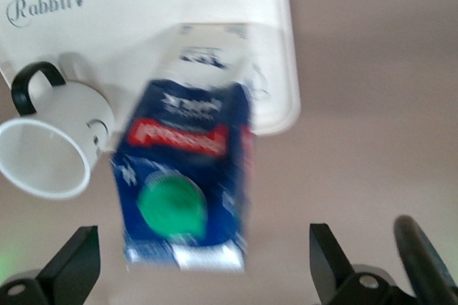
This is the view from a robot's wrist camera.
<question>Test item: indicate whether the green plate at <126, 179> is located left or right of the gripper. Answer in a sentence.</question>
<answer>The camera can't see the green plate from here.</answer>
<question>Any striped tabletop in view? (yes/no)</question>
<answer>No</answer>
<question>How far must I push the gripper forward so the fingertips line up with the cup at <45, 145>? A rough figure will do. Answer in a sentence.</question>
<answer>Moving straight along its axis, the tool tip reaches the level of the cup at <45, 145> after 20 centimeters.</answer>
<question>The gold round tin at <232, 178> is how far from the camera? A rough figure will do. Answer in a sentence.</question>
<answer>I can't tell, because I don't see any gold round tin.</answer>
